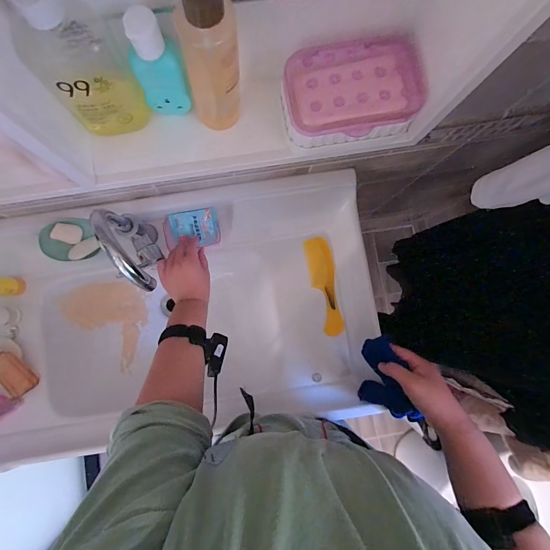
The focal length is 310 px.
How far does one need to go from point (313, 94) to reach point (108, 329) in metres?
0.648

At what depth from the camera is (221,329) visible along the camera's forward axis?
0.698 meters

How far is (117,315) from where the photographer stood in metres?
0.744

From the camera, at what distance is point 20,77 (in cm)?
19.4

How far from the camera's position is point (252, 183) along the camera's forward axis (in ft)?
1.966

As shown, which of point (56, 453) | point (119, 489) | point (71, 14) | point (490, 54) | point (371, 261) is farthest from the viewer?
point (371, 261)

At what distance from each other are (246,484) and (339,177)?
53.0cm

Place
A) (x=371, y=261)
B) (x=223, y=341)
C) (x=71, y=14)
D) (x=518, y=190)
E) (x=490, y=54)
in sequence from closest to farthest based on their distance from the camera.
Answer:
(x=71, y=14) < (x=490, y=54) < (x=518, y=190) < (x=223, y=341) < (x=371, y=261)

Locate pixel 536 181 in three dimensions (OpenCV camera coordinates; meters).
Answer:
(0.242, -0.087, 0.303)

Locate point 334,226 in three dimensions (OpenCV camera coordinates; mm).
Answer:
(121, -102, 650)

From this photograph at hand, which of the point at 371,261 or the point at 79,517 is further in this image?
the point at 371,261

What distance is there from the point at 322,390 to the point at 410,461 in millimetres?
1041

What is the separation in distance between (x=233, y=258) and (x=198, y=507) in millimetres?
480

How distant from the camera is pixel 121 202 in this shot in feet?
1.877

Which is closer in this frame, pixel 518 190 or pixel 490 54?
pixel 490 54

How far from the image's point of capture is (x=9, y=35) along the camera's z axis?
0.188m

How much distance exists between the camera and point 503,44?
206 millimetres

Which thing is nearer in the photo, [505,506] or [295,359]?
[505,506]

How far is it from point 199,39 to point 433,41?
0.637 ft

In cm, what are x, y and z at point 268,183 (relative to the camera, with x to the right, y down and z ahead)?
(-1.5, -18.1, 60.4)

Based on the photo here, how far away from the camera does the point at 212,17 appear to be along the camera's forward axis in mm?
200

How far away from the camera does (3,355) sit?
56.2 centimetres

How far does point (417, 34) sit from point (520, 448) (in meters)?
0.677
